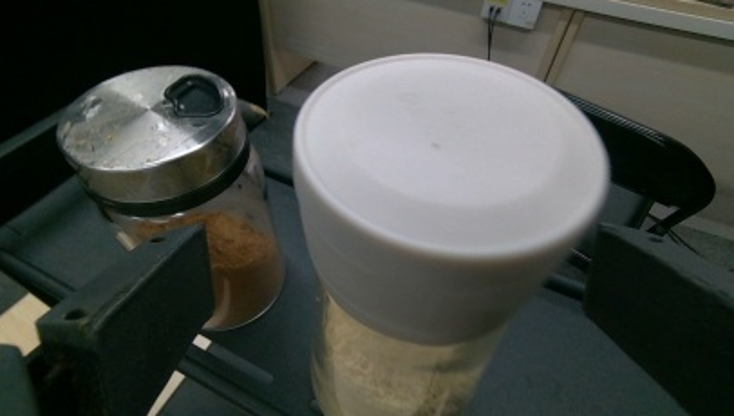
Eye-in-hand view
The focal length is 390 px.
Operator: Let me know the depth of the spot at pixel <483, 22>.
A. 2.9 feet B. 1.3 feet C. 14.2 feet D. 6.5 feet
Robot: D
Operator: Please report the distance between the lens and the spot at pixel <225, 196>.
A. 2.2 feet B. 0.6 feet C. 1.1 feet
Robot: B
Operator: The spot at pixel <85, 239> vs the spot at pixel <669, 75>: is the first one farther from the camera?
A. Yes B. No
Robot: B
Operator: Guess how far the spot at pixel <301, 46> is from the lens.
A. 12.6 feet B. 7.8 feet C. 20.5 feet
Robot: B
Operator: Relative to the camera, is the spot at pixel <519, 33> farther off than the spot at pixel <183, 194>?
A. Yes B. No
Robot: A
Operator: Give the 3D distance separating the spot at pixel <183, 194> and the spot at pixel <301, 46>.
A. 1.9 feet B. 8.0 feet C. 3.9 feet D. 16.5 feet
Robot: B
